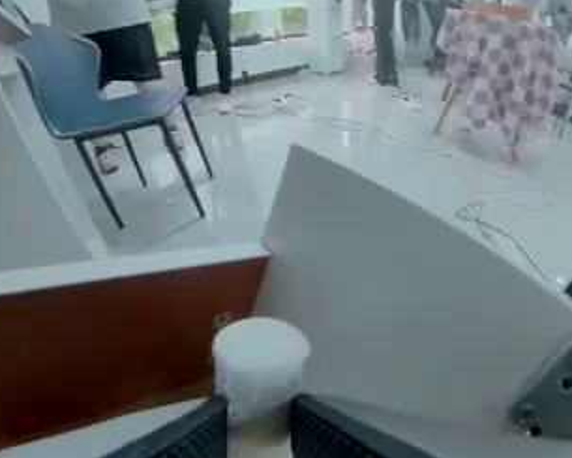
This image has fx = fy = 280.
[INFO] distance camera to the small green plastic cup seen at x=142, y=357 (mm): Not in the image
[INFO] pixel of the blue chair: x=92, y=96
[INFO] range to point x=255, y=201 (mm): 1124
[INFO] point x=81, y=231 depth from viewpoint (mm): 783
